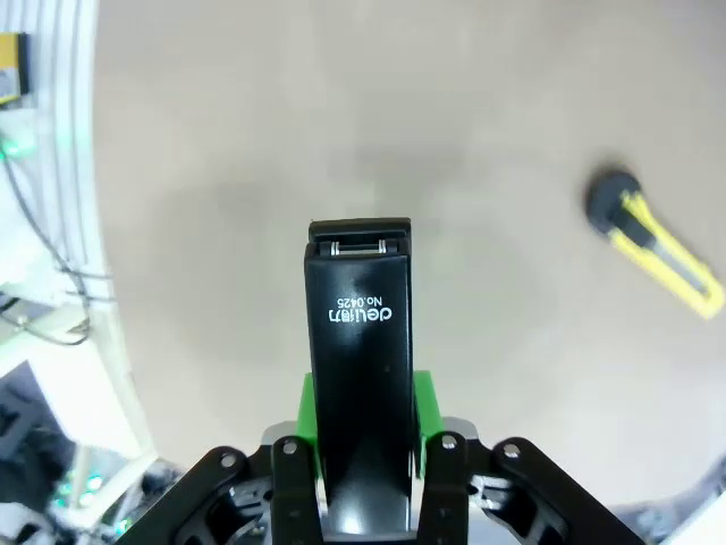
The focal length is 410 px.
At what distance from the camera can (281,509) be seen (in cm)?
8.7

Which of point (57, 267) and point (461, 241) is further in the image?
point (57, 267)

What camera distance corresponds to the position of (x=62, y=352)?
0.47 metres

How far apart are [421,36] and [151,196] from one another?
16.9 cm

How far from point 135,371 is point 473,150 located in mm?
281

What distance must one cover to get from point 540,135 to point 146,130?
208 millimetres

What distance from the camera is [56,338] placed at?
444 millimetres

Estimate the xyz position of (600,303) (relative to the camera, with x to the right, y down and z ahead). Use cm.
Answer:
(14.6, 1.4, 22.5)

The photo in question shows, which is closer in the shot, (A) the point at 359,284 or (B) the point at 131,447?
(A) the point at 359,284

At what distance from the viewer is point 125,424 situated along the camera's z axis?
0.60 metres

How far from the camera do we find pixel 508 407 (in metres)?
0.27

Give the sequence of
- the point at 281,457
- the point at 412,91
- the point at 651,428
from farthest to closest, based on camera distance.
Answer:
the point at 651,428, the point at 412,91, the point at 281,457

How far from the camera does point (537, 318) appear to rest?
233 millimetres

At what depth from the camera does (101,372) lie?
51.1 cm

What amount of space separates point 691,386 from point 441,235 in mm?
257

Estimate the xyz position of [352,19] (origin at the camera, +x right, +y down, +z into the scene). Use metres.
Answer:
(-0.005, -0.121, 0.165)

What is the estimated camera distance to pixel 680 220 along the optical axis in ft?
0.64
